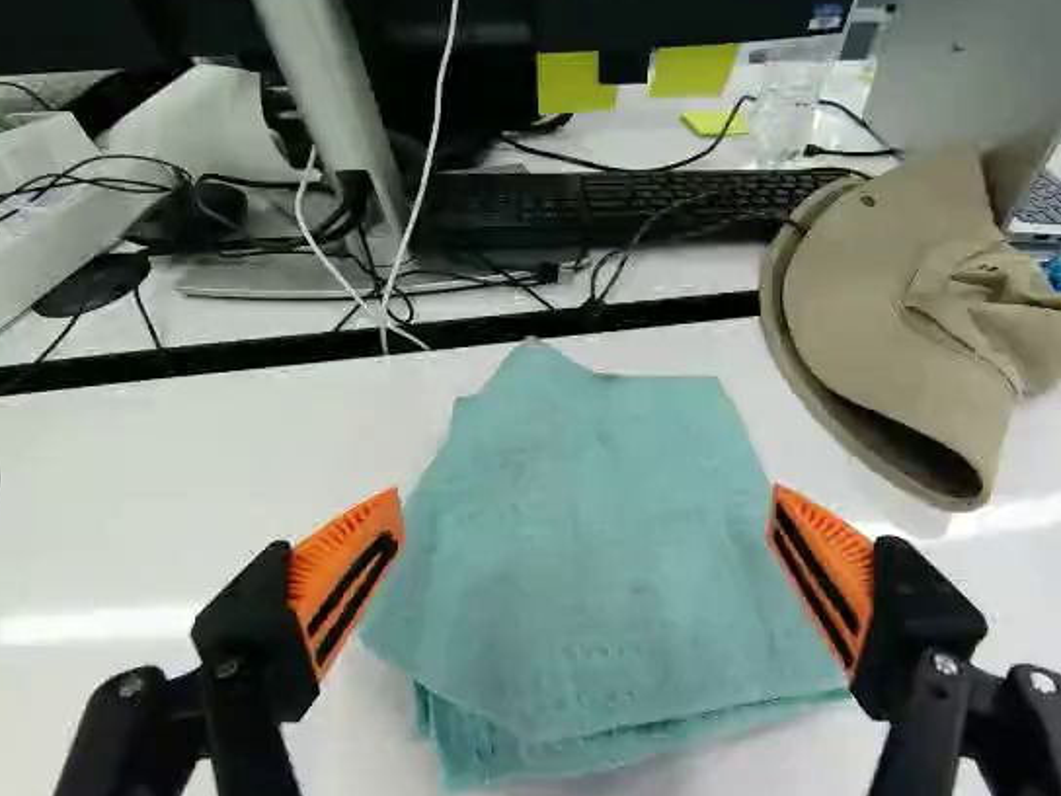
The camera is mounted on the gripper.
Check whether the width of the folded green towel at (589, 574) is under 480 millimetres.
yes

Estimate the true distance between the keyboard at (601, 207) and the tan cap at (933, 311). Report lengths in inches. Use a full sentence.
Between the keyboard at (601, 207) and the tan cap at (933, 311), the distance is 10.4 inches.

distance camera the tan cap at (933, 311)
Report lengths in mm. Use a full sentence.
Seen from the camera, the tan cap at (933, 311) lies at a depth of 316 millimetres.

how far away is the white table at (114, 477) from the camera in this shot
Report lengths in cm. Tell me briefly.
The white table at (114, 477) sits 27.2 centimetres from the camera.

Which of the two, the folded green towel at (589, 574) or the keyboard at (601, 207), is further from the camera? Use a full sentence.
Between the folded green towel at (589, 574) and the keyboard at (601, 207), the more distant from the lens is the keyboard.

